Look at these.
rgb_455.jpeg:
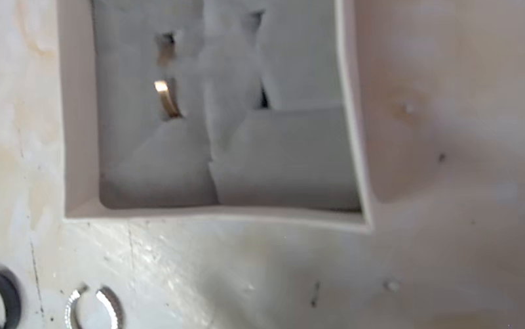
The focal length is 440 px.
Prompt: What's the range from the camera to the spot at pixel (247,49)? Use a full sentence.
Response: Along the camera's viewing axis, the spot at pixel (247,49) is 114 mm out.

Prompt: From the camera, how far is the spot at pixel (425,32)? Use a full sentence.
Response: The z-distance from the camera to the spot at pixel (425,32) is 122 mm.

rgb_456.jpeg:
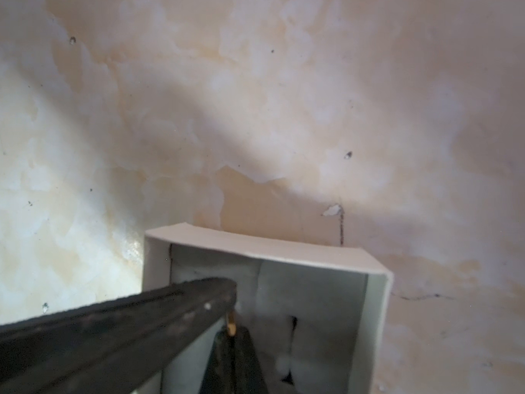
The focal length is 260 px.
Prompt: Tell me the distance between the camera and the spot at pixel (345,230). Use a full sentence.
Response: From the lens, the spot at pixel (345,230) is about 106 mm away.

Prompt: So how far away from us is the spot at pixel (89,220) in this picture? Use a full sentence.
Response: Relative to the camera, the spot at pixel (89,220) sits at a depth of 116 mm.

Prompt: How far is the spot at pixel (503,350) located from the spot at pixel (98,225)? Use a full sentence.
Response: The straight-line distance between the spot at pixel (503,350) and the spot at pixel (98,225) is 169 mm.

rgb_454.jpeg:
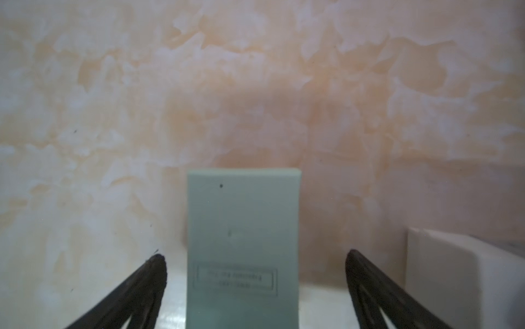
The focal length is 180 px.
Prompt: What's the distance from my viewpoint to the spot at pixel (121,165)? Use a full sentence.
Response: Seen from the camera, the spot at pixel (121,165) lies at a depth of 115 mm.

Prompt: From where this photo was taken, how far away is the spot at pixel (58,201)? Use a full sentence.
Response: Relative to the camera, the spot at pixel (58,201) sits at a depth of 117 mm.

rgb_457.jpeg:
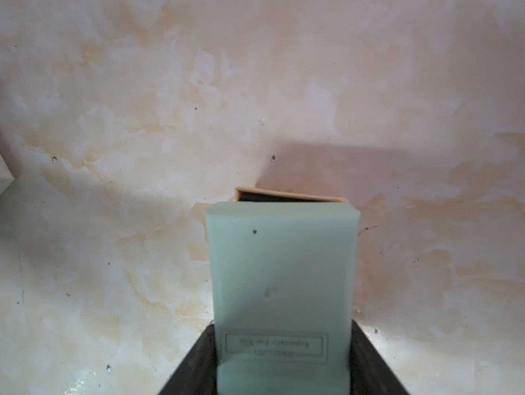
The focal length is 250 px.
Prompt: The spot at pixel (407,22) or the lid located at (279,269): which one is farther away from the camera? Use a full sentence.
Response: Measured from the camera, the farther of the spot at pixel (407,22) and the lid located at (279,269) is the spot at pixel (407,22).

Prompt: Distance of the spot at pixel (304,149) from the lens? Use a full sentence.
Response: The distance from the camera to the spot at pixel (304,149) is 126 mm.

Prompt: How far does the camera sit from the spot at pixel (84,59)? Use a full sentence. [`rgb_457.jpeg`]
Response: The spot at pixel (84,59) is at a depth of 157 mm.

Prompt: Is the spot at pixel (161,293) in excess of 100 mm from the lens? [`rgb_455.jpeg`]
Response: Yes

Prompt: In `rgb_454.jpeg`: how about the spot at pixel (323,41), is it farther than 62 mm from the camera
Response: Yes

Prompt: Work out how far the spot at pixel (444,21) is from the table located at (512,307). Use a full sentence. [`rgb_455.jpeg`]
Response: Measured in 3D, the distance from the spot at pixel (444,21) to the table located at (512,307) is 60 mm.

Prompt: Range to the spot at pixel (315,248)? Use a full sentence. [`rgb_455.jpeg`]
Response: Along the camera's viewing axis, the spot at pixel (315,248) is 128 mm out.

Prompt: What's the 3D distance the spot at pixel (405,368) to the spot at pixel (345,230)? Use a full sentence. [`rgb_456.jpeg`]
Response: Measured in 3D, the distance from the spot at pixel (405,368) to the spot at pixel (345,230) is 53 mm.

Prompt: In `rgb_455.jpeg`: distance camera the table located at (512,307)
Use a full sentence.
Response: The range from the camera to the table located at (512,307) is 120 mm.

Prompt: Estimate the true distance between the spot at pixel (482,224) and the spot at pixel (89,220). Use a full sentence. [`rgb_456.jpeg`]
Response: Between the spot at pixel (482,224) and the spot at pixel (89,220), the distance is 163 mm.

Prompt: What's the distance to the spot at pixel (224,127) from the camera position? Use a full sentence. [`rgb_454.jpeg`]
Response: The range from the camera to the spot at pixel (224,127) is 111 mm.

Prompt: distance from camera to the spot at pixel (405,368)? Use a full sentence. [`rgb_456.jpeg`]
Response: The scene depth at the spot at pixel (405,368) is 104 mm.

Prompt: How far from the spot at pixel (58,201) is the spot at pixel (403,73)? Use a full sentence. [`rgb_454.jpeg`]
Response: The segment joining the spot at pixel (403,73) and the spot at pixel (58,201) has a length of 221 mm.

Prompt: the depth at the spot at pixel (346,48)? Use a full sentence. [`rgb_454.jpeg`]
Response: Along the camera's viewing axis, the spot at pixel (346,48) is 107 mm out.

